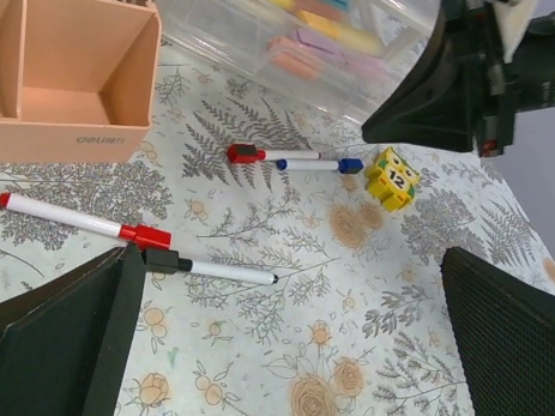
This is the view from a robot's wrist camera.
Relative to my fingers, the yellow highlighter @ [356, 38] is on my right.
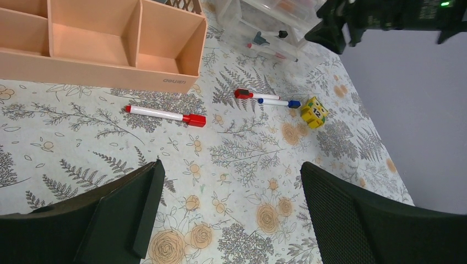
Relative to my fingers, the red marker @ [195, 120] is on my left.
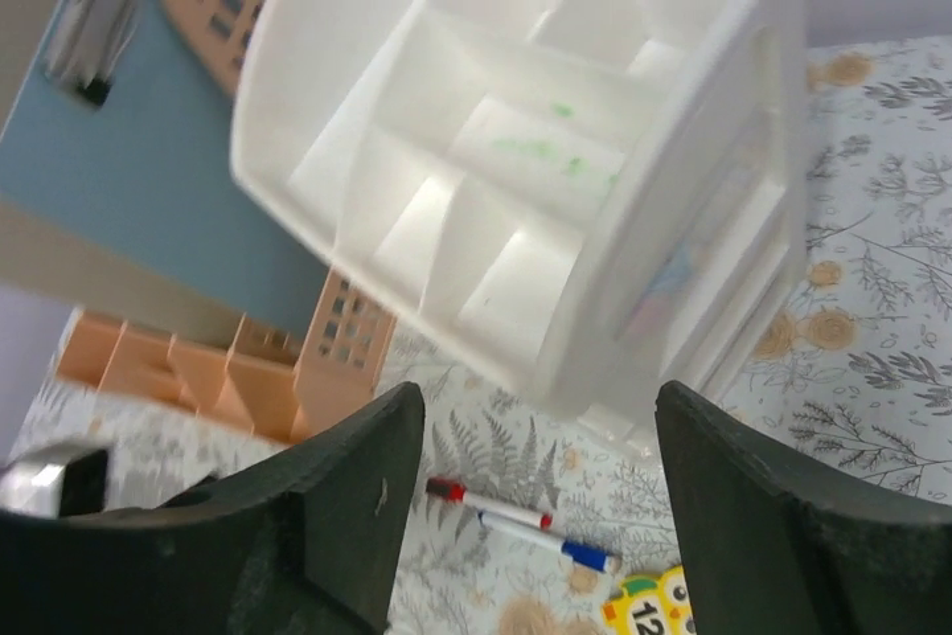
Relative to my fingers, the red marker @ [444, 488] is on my left.
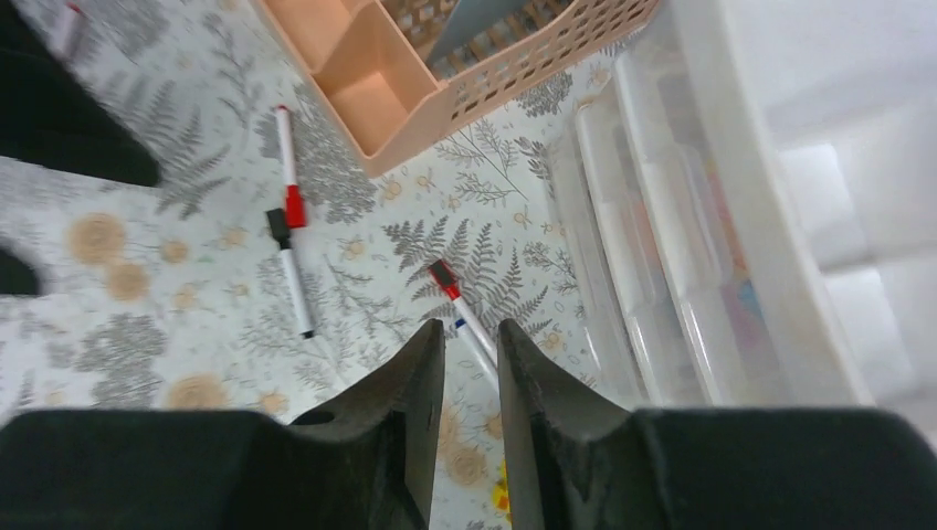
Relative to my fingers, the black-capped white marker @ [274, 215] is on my left.
